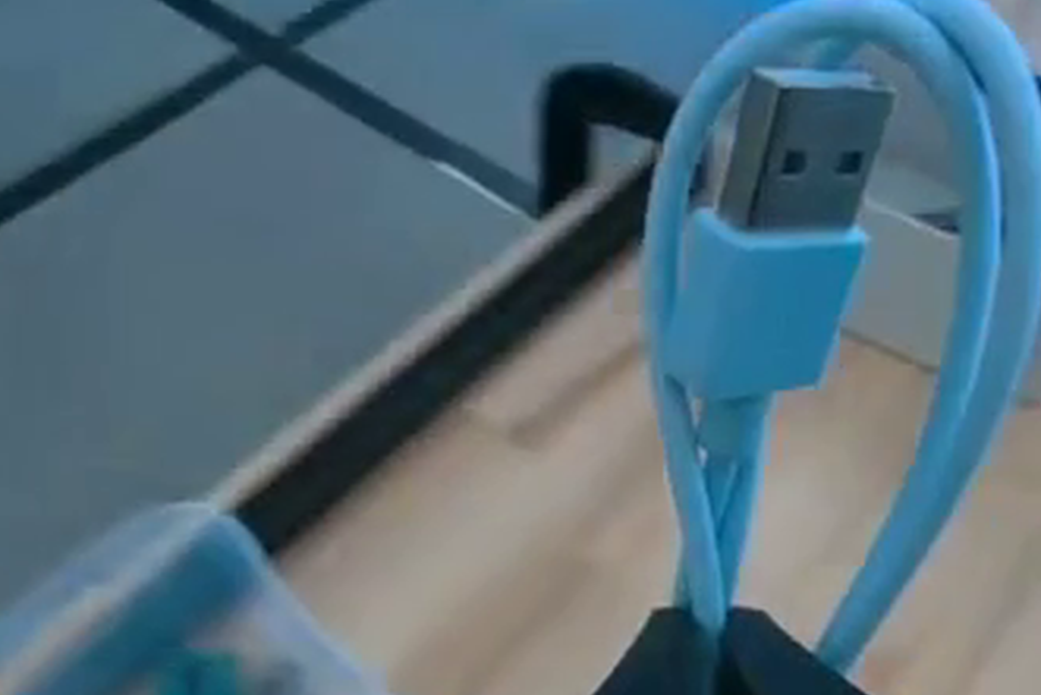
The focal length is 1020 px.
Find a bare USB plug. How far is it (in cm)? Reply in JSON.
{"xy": [812, 111], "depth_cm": 8.6}
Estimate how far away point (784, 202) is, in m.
0.090
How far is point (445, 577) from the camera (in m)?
0.413
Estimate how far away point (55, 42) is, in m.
1.901
